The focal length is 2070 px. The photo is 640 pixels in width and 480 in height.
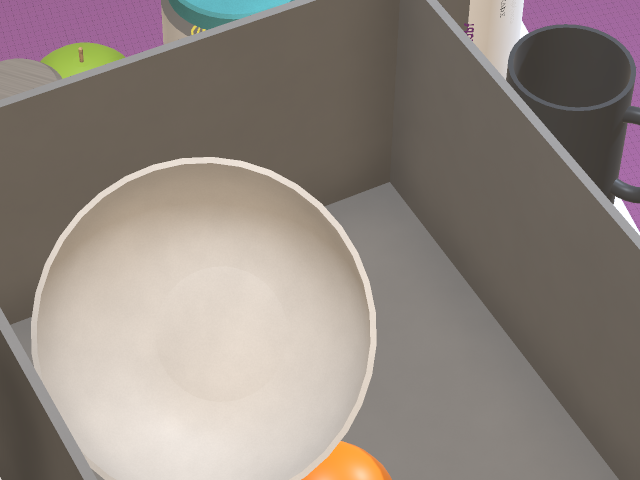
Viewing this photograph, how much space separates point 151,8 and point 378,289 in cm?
137.6

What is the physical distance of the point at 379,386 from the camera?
116.1 centimetres

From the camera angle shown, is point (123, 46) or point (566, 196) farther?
point (123, 46)

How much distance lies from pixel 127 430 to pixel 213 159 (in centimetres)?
14.5

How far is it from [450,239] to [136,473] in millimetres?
284

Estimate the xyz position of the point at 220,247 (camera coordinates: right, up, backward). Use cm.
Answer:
(-5.0, -0.4, -104.4)

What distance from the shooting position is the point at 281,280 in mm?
1038

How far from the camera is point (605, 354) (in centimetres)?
108.1

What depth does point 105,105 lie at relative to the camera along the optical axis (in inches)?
43.49

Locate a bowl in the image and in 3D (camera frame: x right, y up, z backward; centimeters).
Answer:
(204, 326), at (-5.8, -4.4, -104.4)

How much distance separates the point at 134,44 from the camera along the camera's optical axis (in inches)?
97.77

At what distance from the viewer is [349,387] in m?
1.007

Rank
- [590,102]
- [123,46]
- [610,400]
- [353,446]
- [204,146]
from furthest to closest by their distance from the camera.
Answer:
[123,46]
[590,102]
[204,146]
[610,400]
[353,446]

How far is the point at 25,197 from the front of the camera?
112.3 cm

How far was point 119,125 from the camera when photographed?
1.120 meters

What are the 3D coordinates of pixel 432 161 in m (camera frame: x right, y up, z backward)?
(0.065, 0.045, -1.199)

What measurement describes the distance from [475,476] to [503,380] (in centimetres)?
6.9

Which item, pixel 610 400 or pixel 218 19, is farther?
pixel 218 19
